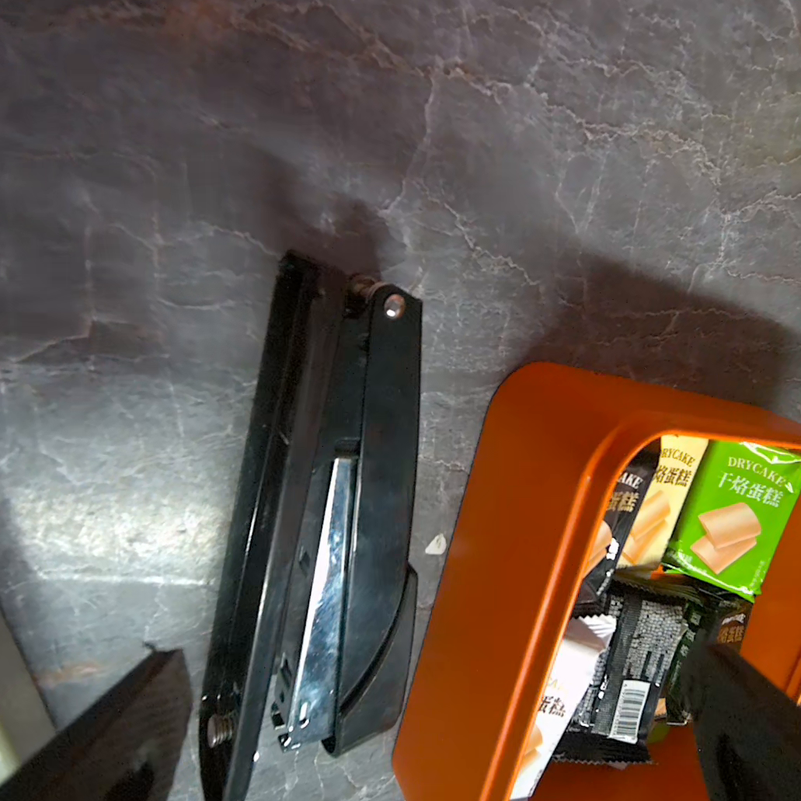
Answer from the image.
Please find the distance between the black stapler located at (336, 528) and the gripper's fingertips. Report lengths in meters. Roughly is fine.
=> 0.06
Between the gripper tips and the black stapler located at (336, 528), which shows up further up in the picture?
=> the black stapler located at (336, 528)
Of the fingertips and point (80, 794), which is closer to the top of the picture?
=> the fingertips
